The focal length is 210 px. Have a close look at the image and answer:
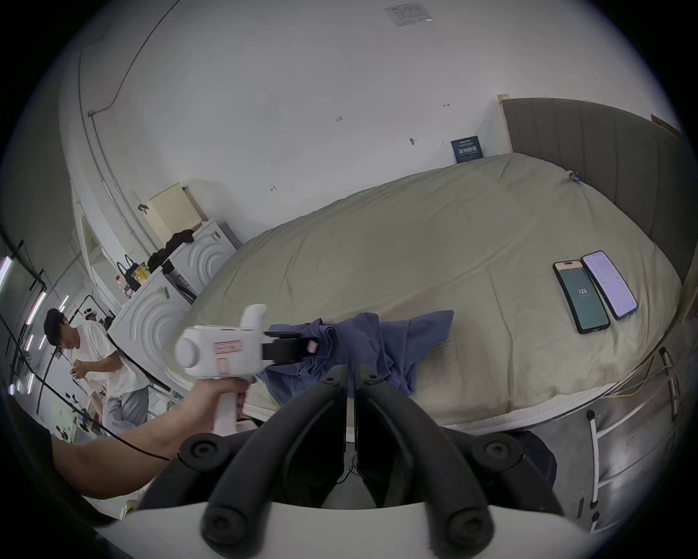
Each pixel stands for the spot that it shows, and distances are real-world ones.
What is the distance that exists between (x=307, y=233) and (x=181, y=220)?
1305 millimetres

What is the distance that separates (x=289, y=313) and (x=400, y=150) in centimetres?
108.3

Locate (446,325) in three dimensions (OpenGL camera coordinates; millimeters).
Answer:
(146, -68, -283)

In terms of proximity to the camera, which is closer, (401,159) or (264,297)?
(264,297)

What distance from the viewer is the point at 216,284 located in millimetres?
1098

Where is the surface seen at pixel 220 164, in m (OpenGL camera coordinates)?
(-1.004, 0.896, -1.238)

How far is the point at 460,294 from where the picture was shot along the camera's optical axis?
35.9 cm

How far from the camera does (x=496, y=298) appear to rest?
0.315 metres

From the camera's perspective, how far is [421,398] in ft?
0.862

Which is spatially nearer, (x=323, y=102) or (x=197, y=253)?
(x=323, y=102)

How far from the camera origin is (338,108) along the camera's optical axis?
92.1 cm

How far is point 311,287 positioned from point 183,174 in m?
1.853

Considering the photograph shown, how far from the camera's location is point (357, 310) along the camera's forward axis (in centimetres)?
44.8

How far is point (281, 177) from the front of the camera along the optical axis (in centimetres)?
127.3

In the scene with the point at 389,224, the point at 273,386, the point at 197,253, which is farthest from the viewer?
the point at 197,253

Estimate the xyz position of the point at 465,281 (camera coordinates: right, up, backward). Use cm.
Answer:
(23.5, -0.2, -37.4)

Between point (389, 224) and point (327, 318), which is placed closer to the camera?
point (327, 318)

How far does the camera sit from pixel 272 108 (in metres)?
0.946

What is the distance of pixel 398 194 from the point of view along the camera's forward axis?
85.2 cm

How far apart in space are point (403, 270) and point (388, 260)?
0.228 feet

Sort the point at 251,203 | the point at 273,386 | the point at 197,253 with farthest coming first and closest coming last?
the point at 251,203 > the point at 197,253 > the point at 273,386

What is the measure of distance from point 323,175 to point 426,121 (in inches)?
28.39

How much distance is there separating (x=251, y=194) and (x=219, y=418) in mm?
1574
